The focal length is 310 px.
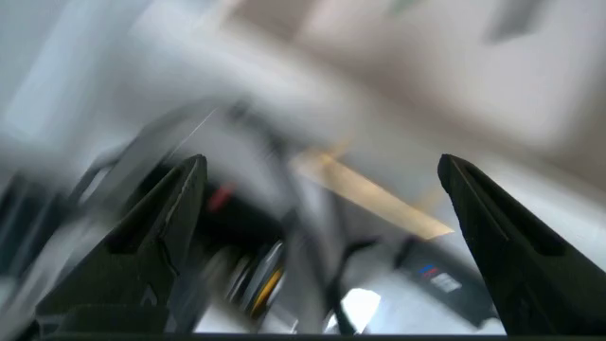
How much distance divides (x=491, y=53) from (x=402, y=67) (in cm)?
19.5

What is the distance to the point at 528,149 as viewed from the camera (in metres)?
0.710

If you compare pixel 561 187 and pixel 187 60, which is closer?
pixel 561 187

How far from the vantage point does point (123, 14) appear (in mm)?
980

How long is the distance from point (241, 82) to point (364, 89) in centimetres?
34.6

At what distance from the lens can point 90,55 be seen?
1032mm

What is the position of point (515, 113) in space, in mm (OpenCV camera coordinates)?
(501, -133, 715)

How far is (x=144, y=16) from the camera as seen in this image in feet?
3.174

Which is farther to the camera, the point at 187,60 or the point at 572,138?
the point at 187,60

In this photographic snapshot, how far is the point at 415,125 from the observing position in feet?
2.524

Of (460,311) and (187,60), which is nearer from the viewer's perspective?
(460,311)

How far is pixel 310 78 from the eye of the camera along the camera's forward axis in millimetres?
839

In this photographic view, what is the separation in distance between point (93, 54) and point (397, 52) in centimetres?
97.9

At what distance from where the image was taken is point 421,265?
2.261ft

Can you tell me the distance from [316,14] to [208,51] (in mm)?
333

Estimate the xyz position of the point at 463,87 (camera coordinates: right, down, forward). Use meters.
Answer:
(0.392, -0.200, 0.741)

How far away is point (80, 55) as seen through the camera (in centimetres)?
103.7

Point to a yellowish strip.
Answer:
[373, 193]
